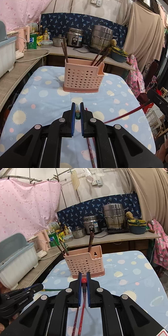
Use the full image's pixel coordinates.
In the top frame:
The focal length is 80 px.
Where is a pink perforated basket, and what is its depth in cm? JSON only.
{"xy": [82, 79], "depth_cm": 34.8}
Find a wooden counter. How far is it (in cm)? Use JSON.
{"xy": [12, 77], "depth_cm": 29.6}
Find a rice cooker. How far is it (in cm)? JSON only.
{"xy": [74, 38], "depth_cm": 87.9}
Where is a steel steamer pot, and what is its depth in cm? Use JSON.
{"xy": [102, 37], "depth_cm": 78.2}
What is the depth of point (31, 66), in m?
0.419
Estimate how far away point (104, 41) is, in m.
0.817
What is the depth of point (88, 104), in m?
0.338
